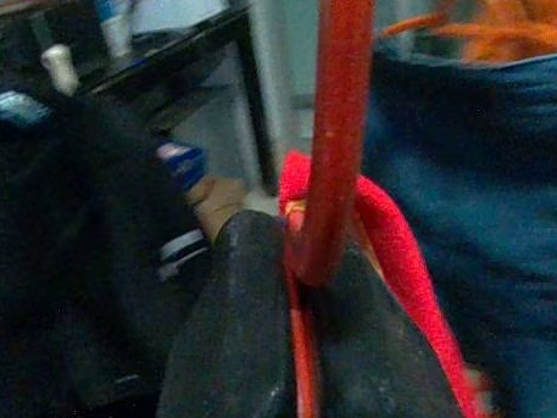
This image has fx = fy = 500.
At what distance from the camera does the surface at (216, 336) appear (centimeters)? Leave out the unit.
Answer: 6.2
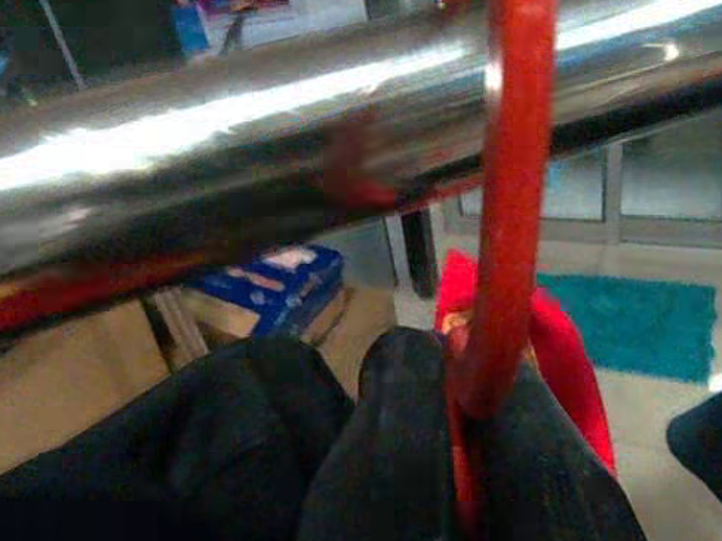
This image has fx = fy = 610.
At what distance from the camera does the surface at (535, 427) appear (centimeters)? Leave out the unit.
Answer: 6.3
